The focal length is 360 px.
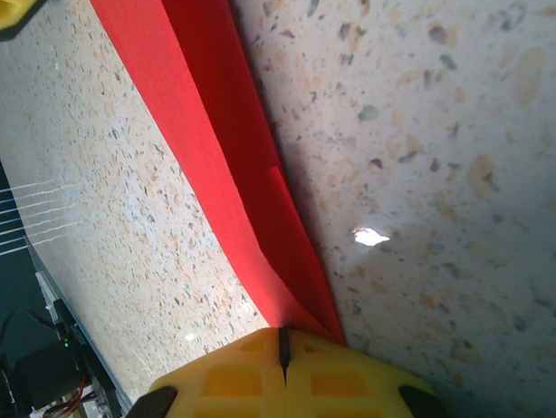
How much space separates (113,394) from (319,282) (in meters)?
0.40

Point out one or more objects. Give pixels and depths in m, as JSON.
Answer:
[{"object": "paper", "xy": [218, 157], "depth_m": 0.082}]

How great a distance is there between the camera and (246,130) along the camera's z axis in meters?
0.08

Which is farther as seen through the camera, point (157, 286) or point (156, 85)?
point (157, 286)

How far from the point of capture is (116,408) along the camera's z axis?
382 mm

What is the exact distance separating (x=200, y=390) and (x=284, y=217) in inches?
1.48

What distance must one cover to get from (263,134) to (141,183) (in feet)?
0.27

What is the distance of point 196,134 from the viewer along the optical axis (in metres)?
0.09

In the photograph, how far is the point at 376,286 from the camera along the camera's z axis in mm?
67

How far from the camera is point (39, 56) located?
0.657 ft

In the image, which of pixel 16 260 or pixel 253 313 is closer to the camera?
pixel 253 313

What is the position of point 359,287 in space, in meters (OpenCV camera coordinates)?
(0.016, 0.016, 0.070)

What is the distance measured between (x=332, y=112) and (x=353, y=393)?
5.3 centimetres

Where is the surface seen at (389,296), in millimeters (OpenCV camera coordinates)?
(21, 16, 65)

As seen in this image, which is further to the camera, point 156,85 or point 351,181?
point 156,85

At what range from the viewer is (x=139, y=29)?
0.303ft

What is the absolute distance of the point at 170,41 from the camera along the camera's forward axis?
0.08 metres

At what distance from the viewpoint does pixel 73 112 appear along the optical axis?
18.4cm
